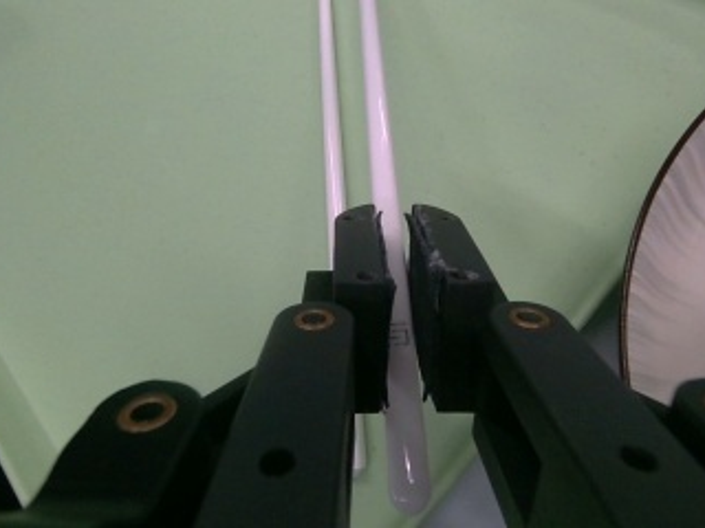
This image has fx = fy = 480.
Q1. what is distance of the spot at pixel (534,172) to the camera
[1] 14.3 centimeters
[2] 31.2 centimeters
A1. [1] 14.3 centimeters

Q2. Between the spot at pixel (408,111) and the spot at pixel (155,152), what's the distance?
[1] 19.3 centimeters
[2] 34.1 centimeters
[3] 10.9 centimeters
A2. [3] 10.9 centimeters

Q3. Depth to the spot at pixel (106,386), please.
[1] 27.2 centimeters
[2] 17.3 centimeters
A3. [2] 17.3 centimeters

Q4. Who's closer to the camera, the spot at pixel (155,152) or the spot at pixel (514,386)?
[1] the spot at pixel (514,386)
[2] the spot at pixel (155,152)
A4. [1] the spot at pixel (514,386)

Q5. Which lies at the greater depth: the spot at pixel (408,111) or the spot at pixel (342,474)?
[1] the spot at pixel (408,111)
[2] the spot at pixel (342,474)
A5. [1] the spot at pixel (408,111)

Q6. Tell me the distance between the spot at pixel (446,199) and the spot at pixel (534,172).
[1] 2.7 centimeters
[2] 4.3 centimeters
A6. [1] 2.7 centimeters

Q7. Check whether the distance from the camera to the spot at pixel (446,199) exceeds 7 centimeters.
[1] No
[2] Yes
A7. [2] Yes

